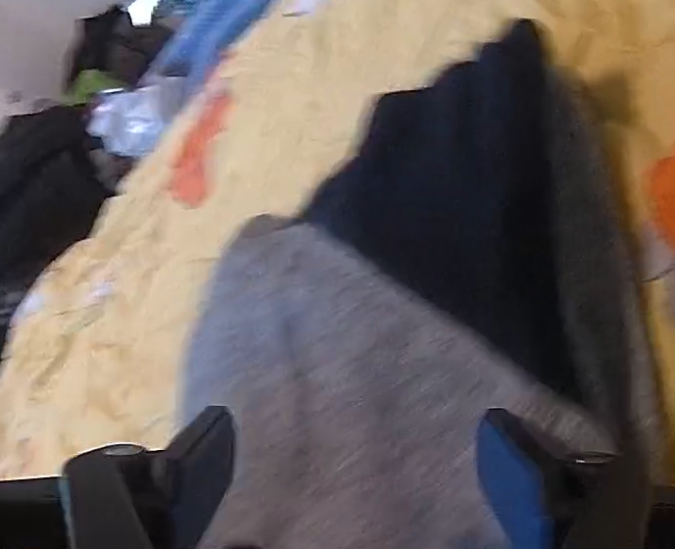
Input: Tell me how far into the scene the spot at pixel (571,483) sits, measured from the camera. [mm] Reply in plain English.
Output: In this image, the depth of the spot at pixel (571,483) is roughly 90 millimetres.
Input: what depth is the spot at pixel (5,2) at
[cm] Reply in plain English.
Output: The distance from the camera to the spot at pixel (5,2) is 278.3 centimetres.
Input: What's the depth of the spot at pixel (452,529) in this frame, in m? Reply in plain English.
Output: Relative to the camera, the spot at pixel (452,529) sits at a depth of 0.151 metres.
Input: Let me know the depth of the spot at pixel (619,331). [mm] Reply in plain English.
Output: The spot at pixel (619,331) sits 166 millimetres from the camera.
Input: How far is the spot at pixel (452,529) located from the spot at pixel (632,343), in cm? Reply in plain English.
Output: A string stretched from the spot at pixel (452,529) to the spot at pixel (632,343) would measure 6.1 centimetres.
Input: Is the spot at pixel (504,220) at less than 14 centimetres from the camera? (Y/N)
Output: N
